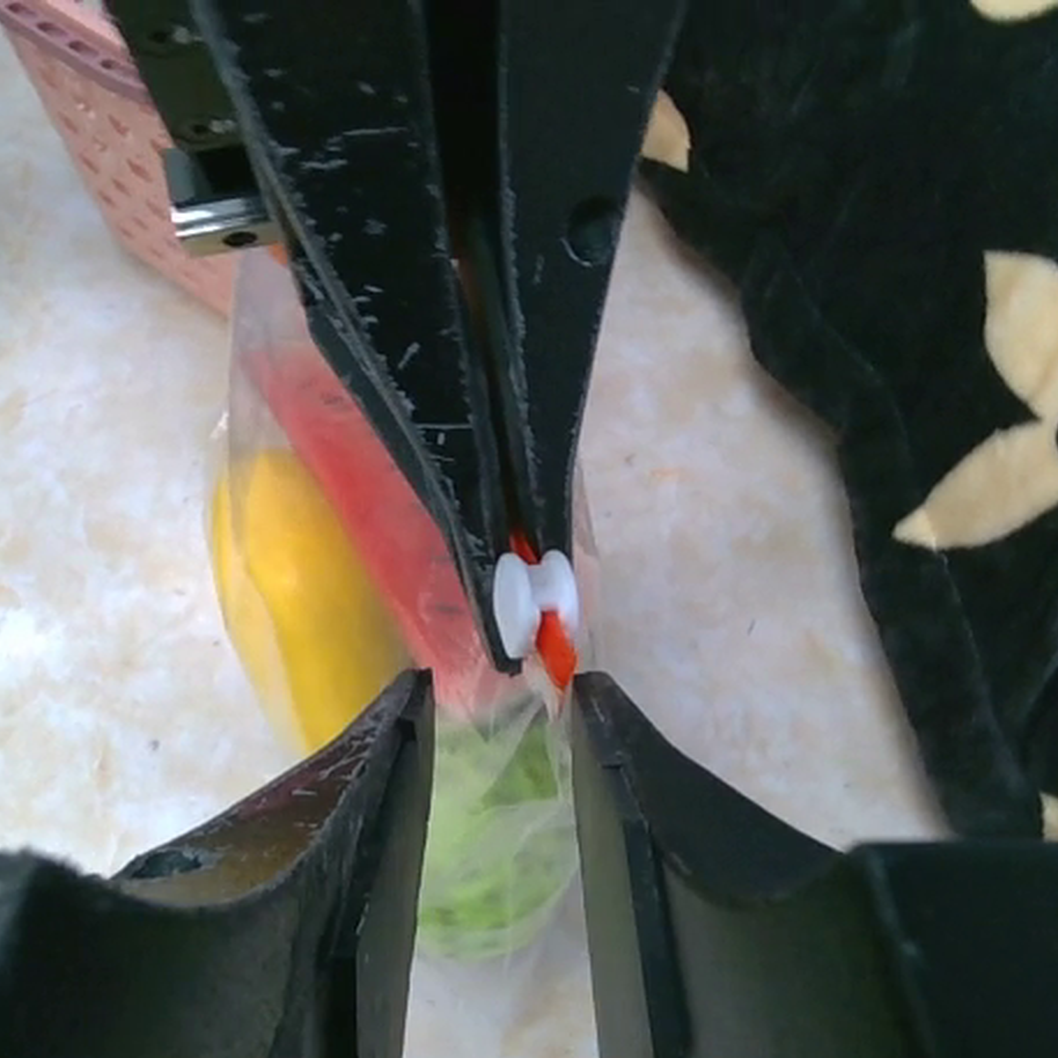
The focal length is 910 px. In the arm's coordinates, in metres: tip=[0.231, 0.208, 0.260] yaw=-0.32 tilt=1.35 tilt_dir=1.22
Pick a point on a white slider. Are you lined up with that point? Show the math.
White slider: at (531, 591)
Going straight down, the gripper lands at: (426, 892)
Offset right in the image ≈ 0.004 m
Offset up in the image ≈ 0.015 m
Image right, in the arm's axes = (cos(yaw), sin(yaw)) = (cos(-0.32), sin(-0.32)) = (0.949, -0.315)
Image up, in the arm's axes = (-sin(yaw), cos(yaw)) = (0.315, 0.949)
Move = offset right × image right + offset up × image up = 0.004 × (0.949, -0.315) + 0.015 × (0.315, 0.949) = (0.009, 0.013) m
Target = tip + move = (0.231, 0.208) + (0.009, 0.013) = (0.240, 0.221) m
Length of the move = √(0.009² + 0.013²) = 0.016 m
Lined up (within 0.02 m)? 0.016 < 0.02, so yes
